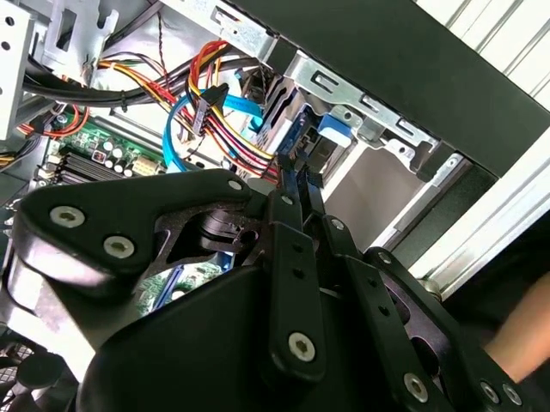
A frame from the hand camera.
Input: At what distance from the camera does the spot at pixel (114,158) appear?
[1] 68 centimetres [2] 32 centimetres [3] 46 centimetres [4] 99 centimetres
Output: 2
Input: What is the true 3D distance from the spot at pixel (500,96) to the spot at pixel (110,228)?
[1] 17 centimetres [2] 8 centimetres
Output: 1
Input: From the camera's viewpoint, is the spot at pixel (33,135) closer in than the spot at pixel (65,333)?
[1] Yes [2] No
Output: 2
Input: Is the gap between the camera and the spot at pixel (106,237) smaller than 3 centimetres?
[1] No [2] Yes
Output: 1
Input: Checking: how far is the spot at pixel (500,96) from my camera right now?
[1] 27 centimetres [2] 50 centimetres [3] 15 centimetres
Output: 3
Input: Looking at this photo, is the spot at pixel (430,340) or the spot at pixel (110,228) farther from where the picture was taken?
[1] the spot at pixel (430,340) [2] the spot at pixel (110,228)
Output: 1
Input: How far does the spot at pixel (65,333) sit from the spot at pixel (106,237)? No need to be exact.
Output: 2 centimetres
